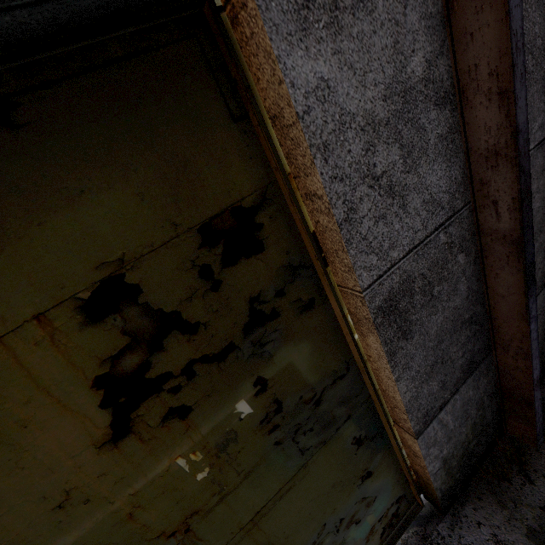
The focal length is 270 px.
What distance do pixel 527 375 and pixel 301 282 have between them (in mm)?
2107

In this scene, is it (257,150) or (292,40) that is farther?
(257,150)

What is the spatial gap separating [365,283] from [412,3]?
1.29 metres

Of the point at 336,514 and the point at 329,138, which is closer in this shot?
the point at 329,138

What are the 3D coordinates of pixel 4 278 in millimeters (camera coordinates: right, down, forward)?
(-899, 21, 915)

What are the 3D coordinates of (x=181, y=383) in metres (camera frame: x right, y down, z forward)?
(-0.42, 0.52, 1.27)

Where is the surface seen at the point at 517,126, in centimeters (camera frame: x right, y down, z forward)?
(122, -73, 136)

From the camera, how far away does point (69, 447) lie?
110 cm

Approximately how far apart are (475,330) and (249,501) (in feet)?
6.38

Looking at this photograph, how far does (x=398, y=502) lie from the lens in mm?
2406

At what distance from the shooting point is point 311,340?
1.60 meters

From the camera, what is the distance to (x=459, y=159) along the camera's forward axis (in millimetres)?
1593

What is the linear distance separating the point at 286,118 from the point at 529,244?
1661mm

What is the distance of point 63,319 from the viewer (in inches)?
39.8

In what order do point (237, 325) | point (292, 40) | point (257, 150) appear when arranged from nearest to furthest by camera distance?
1. point (292, 40)
2. point (257, 150)
3. point (237, 325)

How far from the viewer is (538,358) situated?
81.7 inches

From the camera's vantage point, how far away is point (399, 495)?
2396 millimetres

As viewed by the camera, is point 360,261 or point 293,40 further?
point 360,261

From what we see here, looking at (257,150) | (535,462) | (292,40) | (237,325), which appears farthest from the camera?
(535,462)

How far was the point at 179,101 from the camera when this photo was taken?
3.48ft

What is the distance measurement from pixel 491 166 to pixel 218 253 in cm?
161

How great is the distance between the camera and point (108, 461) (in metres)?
1.18

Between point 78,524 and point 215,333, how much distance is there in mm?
977
